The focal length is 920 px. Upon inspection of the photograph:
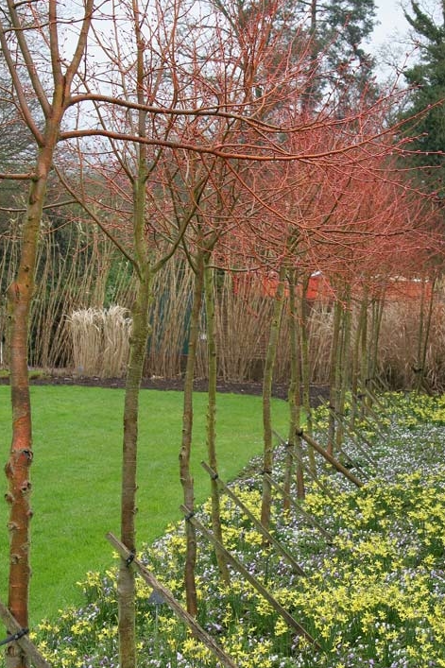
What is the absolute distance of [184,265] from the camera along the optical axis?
17770 millimetres

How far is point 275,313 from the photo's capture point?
6.73 metres

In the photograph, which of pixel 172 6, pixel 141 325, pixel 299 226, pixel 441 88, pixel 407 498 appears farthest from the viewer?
pixel 441 88

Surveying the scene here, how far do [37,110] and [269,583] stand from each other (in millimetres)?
12404

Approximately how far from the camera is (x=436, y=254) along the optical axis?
601 inches

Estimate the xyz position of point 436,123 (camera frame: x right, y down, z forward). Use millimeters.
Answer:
(5494, -5416, 23746)

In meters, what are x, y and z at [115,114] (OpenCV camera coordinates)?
(-0.56, -1.15, 4.93)

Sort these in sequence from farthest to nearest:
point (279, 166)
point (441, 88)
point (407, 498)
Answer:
point (441, 88)
point (407, 498)
point (279, 166)

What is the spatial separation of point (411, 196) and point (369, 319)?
4358 millimetres

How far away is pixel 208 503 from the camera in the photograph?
830 centimetres

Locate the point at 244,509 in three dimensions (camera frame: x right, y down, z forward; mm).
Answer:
(129, 1046, 5471)

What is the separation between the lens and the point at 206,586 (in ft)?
17.9

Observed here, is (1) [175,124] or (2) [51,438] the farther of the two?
(2) [51,438]

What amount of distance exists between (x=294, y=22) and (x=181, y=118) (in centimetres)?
93

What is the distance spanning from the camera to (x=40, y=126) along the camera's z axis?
18255 mm

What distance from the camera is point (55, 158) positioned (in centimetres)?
491

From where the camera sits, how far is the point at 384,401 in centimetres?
1562

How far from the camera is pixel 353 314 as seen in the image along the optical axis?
18.4m

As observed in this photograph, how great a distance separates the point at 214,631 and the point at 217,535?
1.96ft

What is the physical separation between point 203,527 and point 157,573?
1.25 m

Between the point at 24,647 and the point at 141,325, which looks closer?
the point at 24,647

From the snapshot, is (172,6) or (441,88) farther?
(441,88)

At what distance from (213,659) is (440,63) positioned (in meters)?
22.1
